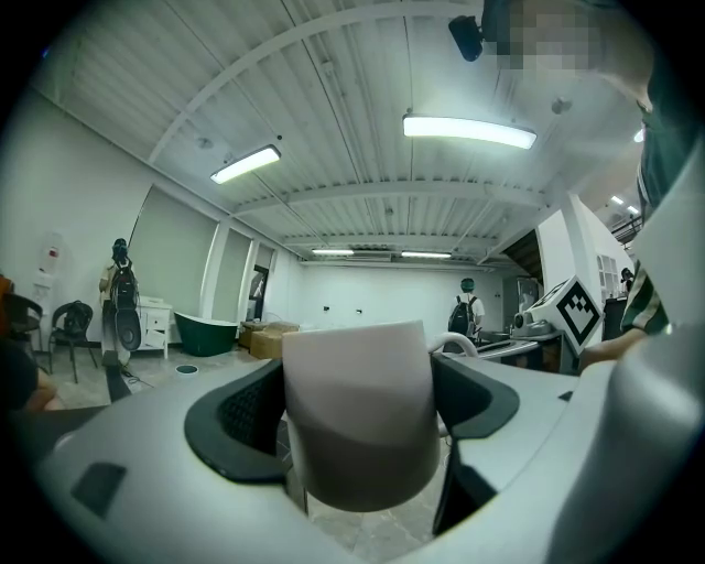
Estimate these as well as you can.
Question: How distant is point <407, 251> from point <369, 183>? Use m. Format: JSON
Answer: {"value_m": 2.12}

Question: Give me the depth of point <239, 145>. Use m. Format: JSON
Answer: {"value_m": 1.49}

Question: Please compute the straight-line distance between point <239, 145> and point <317, 279>. Use m. Format: JSON
Answer: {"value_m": 4.31}

Question: Depth-wise, point <501, 261> or point <369, 183>: which comes first? Format: JSON
Answer: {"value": "point <369, 183>"}

Question: Estimate depth: point <327, 301>. Use m. Format: JSON
Answer: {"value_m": 5.23}

Question: Distance of point <317, 279> from the lens? Use m. Format: JSON
Answer: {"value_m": 5.46}

